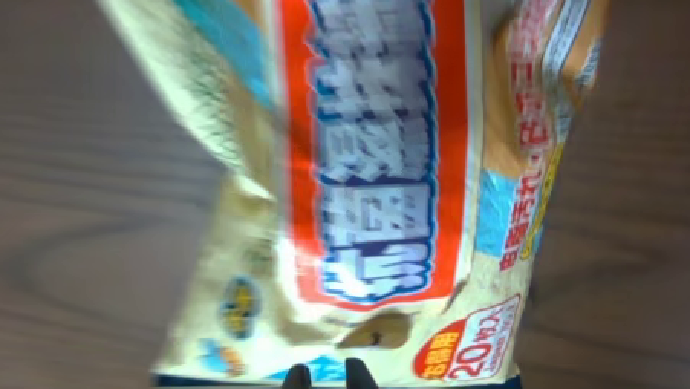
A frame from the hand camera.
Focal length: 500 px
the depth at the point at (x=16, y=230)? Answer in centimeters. It's 21.5 cm away.
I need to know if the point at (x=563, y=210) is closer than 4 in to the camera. No.
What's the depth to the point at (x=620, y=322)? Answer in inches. It's roughly 8.2 in from the lens.
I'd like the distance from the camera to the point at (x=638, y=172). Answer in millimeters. Approximately 170 mm.
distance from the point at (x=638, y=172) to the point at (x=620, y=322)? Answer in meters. Somewhere around 0.073 m.
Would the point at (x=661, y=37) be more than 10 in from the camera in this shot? No.
